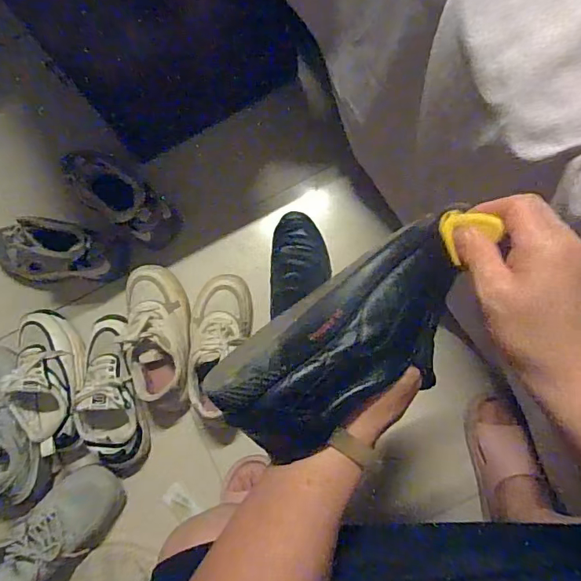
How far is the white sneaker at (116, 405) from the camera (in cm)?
77.4
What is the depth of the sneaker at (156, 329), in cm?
79.0
